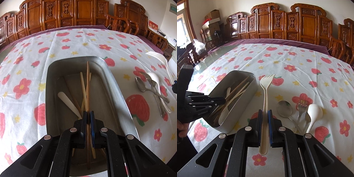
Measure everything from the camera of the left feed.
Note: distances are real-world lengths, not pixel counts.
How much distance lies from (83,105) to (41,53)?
281mm

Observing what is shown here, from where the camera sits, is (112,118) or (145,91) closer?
(112,118)

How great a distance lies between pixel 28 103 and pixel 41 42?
35.3 cm

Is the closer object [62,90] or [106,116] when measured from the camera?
[106,116]

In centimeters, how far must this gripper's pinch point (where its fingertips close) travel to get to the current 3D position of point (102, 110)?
5.0

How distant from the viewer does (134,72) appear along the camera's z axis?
0.25 m

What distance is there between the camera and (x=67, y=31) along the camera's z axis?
17.16 inches

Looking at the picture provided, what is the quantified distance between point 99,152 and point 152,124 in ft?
0.48

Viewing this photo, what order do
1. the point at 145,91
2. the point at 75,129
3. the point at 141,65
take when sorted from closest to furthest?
the point at 75,129 < the point at 145,91 < the point at 141,65

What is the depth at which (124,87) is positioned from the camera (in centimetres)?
20.9

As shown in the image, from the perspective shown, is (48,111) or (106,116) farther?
(106,116)

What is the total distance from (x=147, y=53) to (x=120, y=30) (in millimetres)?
522

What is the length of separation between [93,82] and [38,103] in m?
0.14

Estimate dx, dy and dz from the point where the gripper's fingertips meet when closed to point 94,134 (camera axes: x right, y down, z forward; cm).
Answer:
(0.6, 0.4, -5.6)

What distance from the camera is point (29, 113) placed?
0.489ft

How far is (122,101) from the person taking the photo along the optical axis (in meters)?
0.13

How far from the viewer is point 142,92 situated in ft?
0.67

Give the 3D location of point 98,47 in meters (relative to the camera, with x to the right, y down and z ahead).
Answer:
(0.042, -0.174, 0.321)

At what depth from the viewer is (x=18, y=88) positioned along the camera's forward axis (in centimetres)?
18.3

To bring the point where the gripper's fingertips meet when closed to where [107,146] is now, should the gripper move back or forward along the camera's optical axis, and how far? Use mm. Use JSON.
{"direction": "back", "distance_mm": 73}

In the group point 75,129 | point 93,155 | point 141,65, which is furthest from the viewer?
point 141,65

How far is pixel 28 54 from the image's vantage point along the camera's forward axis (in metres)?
0.28

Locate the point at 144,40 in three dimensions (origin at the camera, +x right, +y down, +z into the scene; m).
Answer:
(0.806, -0.708, 0.852)

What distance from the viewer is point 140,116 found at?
0.539ft

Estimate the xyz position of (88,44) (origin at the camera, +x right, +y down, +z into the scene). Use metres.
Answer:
(-0.002, -0.195, 0.331)

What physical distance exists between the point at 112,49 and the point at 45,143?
14.63 inches

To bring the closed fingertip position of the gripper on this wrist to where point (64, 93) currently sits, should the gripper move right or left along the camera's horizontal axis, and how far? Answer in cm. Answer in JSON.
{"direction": "left", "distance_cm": 5.4}
